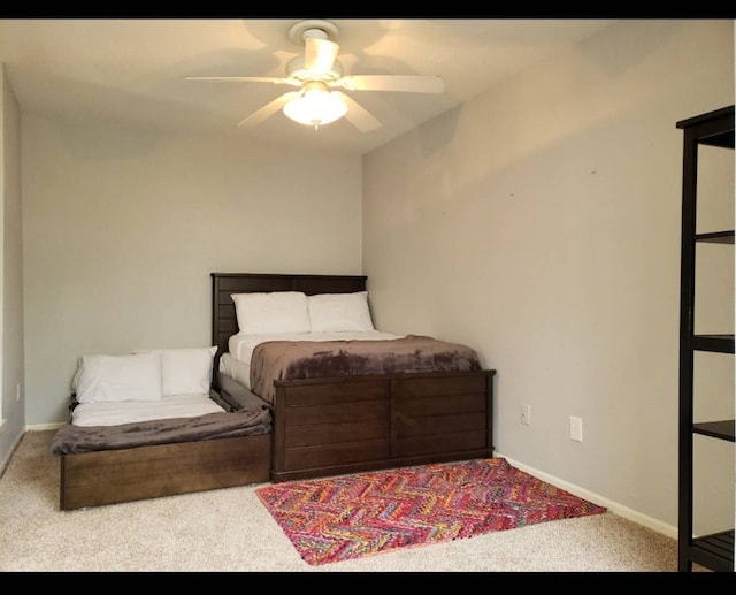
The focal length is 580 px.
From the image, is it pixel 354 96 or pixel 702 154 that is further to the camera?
pixel 354 96

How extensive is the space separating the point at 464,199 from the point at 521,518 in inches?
81.2

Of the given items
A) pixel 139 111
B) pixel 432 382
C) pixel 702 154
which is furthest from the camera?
pixel 139 111

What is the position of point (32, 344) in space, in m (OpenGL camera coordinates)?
(-2.46, -0.35, -4.21)

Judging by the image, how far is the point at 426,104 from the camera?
151 inches

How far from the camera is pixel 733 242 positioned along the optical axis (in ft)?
6.31

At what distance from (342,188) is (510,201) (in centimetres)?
216

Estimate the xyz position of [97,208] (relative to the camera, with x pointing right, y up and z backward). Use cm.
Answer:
(-207, 68, -439)

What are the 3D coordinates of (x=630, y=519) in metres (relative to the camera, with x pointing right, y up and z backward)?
(1.17, -0.99, -2.56)

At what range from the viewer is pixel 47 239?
4250mm

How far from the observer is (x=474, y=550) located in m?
2.21

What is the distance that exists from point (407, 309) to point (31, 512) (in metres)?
2.77

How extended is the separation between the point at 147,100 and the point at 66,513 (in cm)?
258

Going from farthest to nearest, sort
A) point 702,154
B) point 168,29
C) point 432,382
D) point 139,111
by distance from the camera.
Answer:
point 139,111 → point 432,382 → point 168,29 → point 702,154

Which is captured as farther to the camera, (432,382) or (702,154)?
(432,382)

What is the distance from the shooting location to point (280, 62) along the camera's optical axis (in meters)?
3.15

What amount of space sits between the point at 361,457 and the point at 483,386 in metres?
0.87

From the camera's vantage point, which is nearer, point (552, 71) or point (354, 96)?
point (552, 71)

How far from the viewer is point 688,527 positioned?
189cm

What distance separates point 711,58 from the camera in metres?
2.27

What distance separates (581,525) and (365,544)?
97cm

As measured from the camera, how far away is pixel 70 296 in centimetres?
431

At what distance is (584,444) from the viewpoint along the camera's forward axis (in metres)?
2.84
